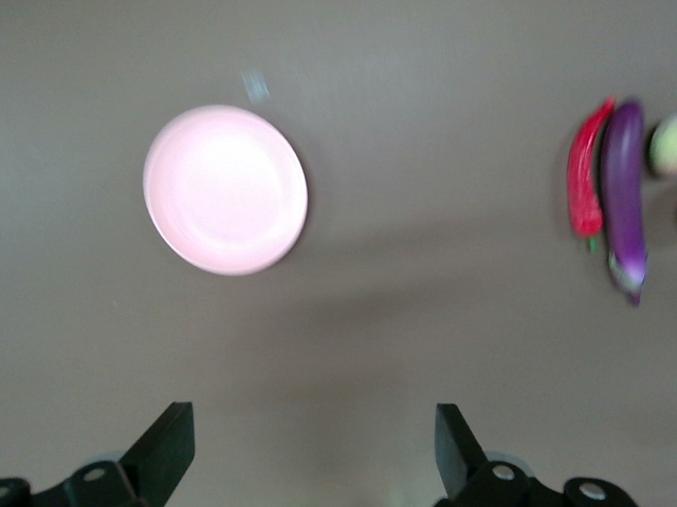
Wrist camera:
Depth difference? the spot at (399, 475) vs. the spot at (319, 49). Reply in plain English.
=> Looks like 14.0cm.
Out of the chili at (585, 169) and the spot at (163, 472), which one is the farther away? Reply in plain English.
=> The chili at (585, 169) is the farther one.
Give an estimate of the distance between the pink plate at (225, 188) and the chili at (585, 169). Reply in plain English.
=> I'd say 43.0cm.
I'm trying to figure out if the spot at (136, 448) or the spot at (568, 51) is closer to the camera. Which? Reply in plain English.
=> It's the spot at (136, 448).
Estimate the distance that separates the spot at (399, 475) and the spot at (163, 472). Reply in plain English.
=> Just about 56.9cm.
